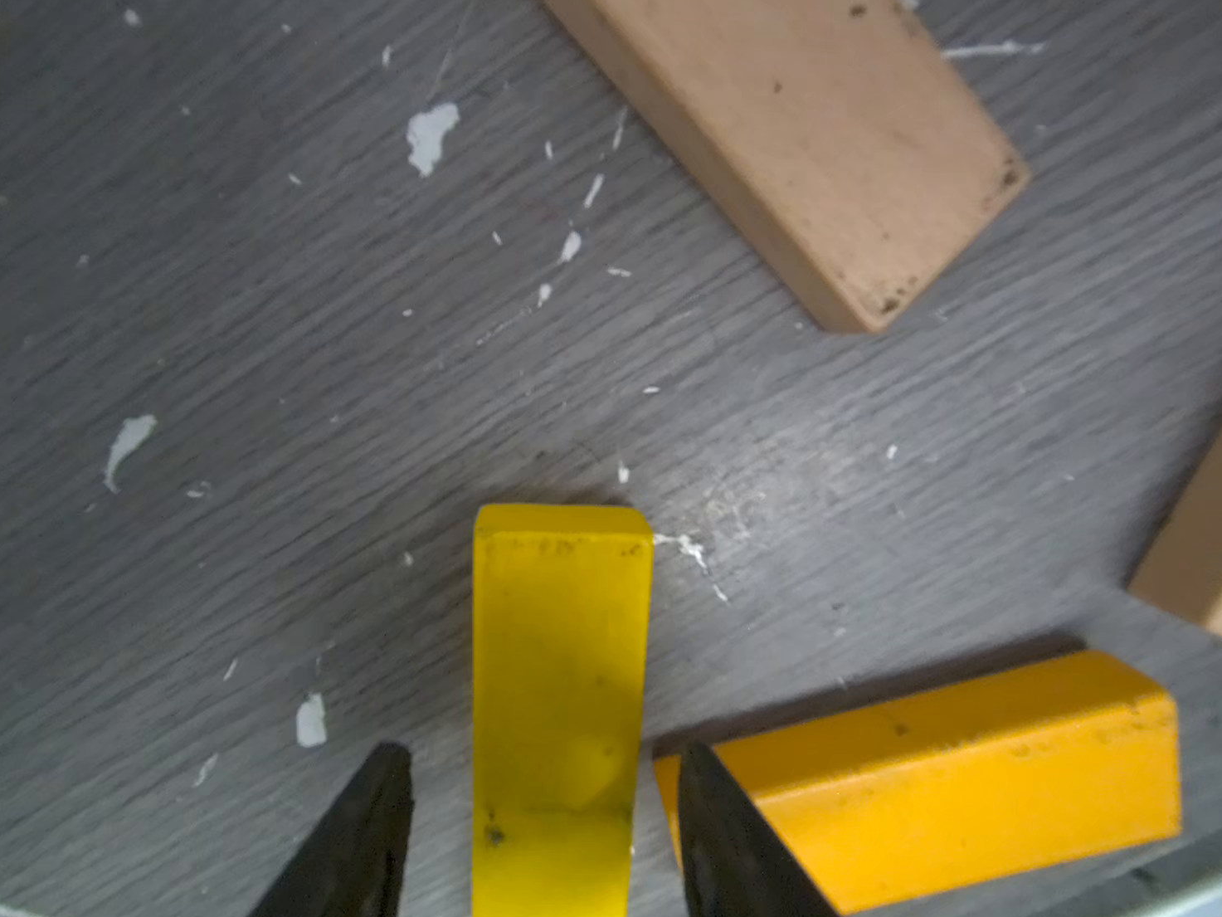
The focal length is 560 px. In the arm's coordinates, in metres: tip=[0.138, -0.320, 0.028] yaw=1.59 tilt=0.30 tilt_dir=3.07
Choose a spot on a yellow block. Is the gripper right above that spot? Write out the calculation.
Yellow block: at (559, 676)
Where the gripper would land: (529, 774)
Offset right in the image ≈ 0.005 m
Offset up in the image ≈ 0.017 m
Image right, in the arm's axes = (cos(yaw), sin(yaw)) = (cos(1.59), sin(1.59)) = (-0.019, 1.000)
Image up, in the arm's axes = (-sin(yaw), cos(yaw)) = (-1.000, -0.019)
Move = offset right · image right + offset up · image up = 0.005 · (-0.019, 1.000) + 0.017 · (-1.000, -0.019) = (-0.017, 0.005) m
Goal = tip + move = (0.138, -0.320) + (-0.017, 0.005) = (0.121, -0.315) m
Length of the move = √((-0.017)² + 0.005²) = 0.018 m
Lined up (within 0.02 m)? 0.018 < 0.02, so yes
